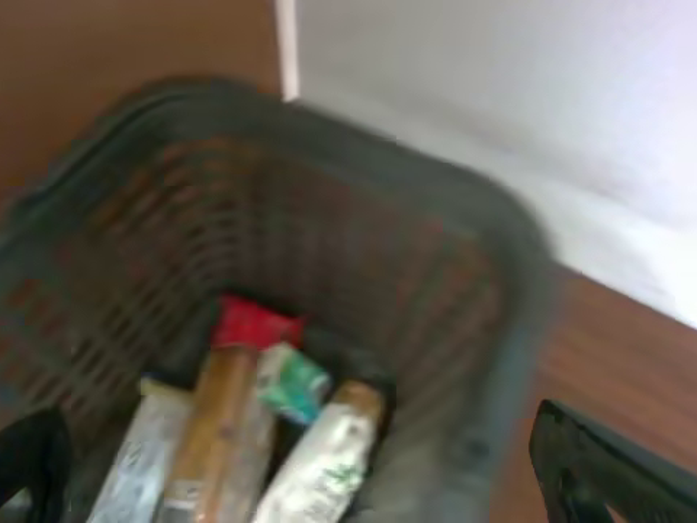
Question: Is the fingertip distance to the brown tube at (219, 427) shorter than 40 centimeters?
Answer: yes

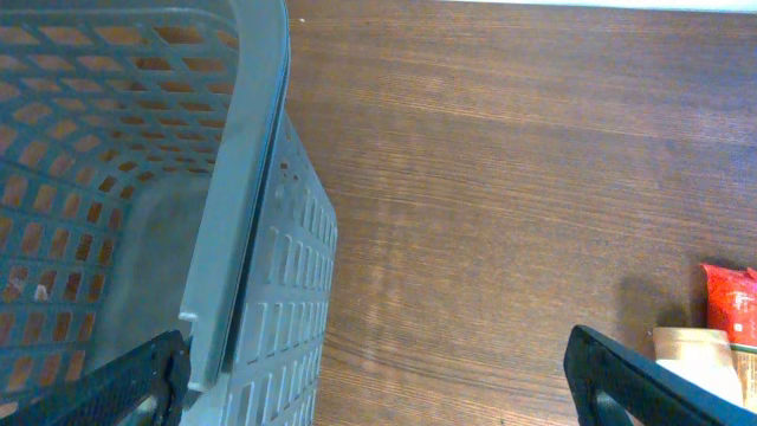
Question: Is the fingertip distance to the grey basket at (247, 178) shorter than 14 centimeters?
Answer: yes

